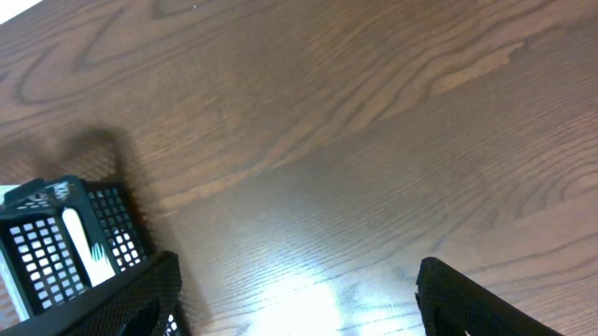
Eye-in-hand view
Do we move right or left to line up with the black basket at <44, 264>? left
How far does the arm still need to advance before the fingertips are even with the black basket at <44, 264>? [centimetres] 22.7
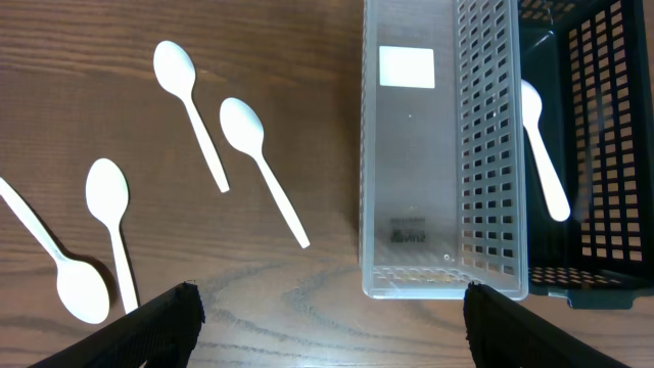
Do we move right or left to line up with the black basket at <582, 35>? right
How far does the arm still need to advance before the fingertips are even with the white spoon at <239, 119>? [centimetres] 25.8
